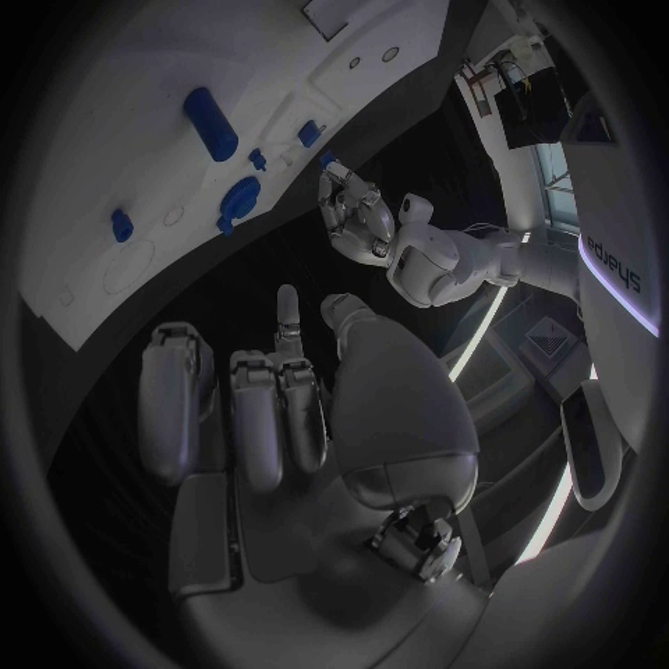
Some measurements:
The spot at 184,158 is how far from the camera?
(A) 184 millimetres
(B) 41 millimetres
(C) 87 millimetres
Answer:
C
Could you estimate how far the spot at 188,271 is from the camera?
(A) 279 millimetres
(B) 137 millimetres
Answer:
A
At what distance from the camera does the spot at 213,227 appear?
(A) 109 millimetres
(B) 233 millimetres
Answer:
B
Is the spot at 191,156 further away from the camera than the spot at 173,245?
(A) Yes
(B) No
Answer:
B
